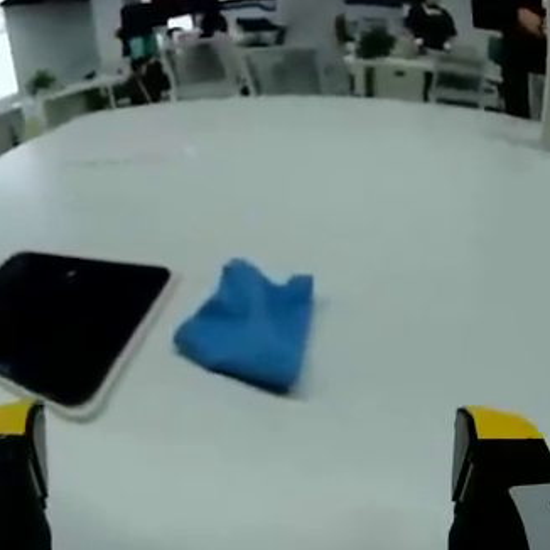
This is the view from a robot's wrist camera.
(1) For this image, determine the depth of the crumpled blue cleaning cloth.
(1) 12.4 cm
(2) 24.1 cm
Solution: (2) 24.1 cm
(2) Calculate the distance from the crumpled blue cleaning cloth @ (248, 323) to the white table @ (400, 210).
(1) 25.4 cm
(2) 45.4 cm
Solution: (1) 25.4 cm
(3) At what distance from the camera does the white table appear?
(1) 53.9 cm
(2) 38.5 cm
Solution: (2) 38.5 cm
